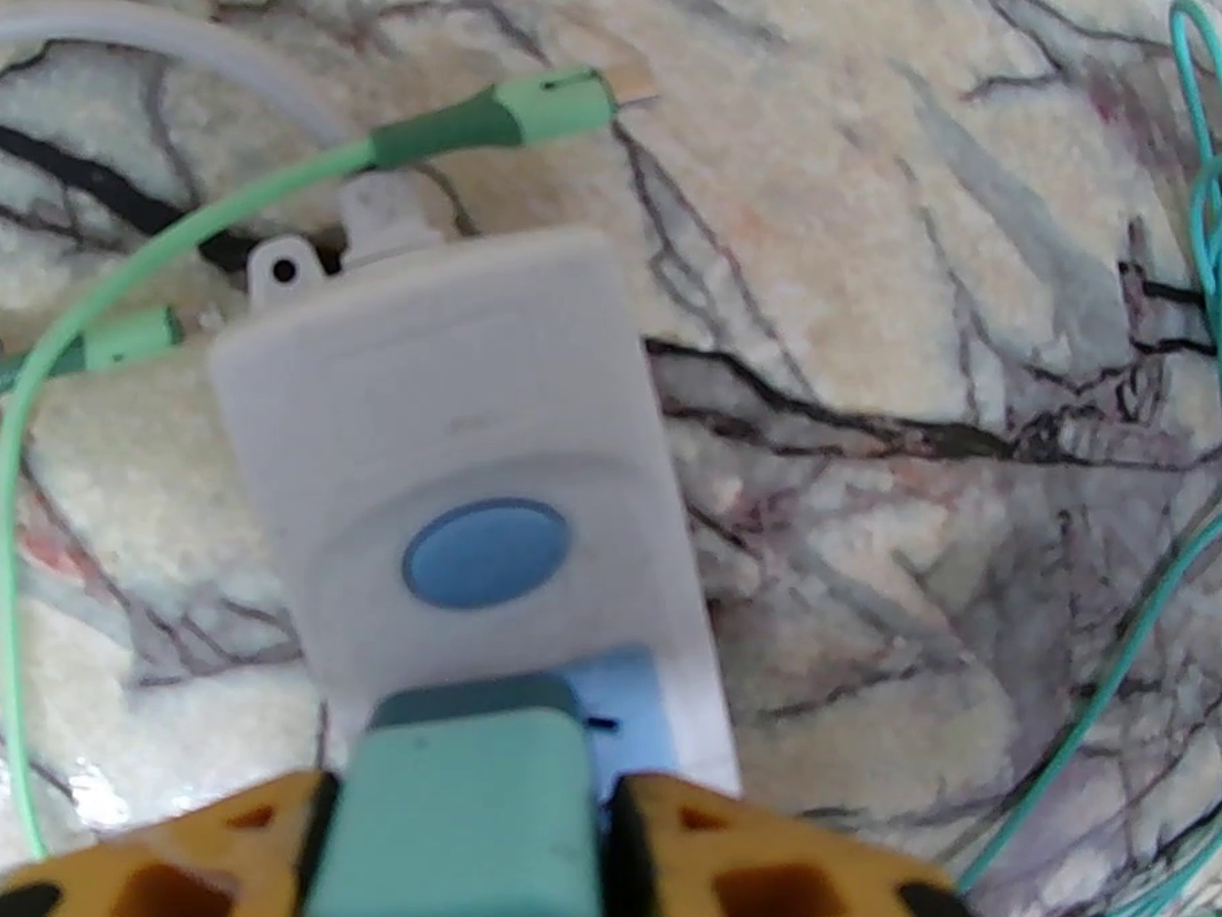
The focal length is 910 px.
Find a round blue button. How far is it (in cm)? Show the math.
Pixel: (486, 551)
Opposite edges: (402, 576), (571, 530)
Apparent size = √((571 − 402)² + (576 − 530)²) = 175 px
Real size ≈ 2.1 cm
Depth = focal length × real size / apparent size = 910 × 2.1 / 175 = 10.9 cm
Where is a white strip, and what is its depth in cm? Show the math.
Pixel: (452, 405)
Opposite edges: (274, 555), (671, 452)
Apparent size = √((671 − 274)² + (555 − 452)²) = 410 px
Real size ≈ 4.9 cm
Depth = focal length × real size / apparent size = 910 × 4.9 / 410 = 10.9 cm
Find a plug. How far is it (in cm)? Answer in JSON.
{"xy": [452, 888], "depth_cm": 6.4}
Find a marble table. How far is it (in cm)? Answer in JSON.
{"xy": [907, 105], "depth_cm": 13.8}
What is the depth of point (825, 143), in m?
0.137
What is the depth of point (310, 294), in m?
0.105
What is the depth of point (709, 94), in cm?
13.4
